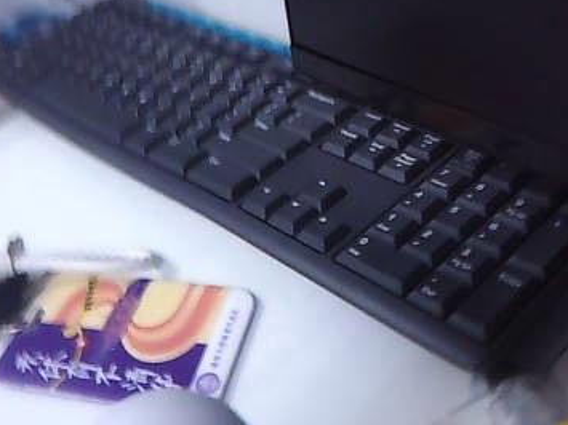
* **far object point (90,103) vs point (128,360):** point (90,103)
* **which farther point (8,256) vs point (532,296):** point (8,256)
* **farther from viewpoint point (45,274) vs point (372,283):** point (45,274)
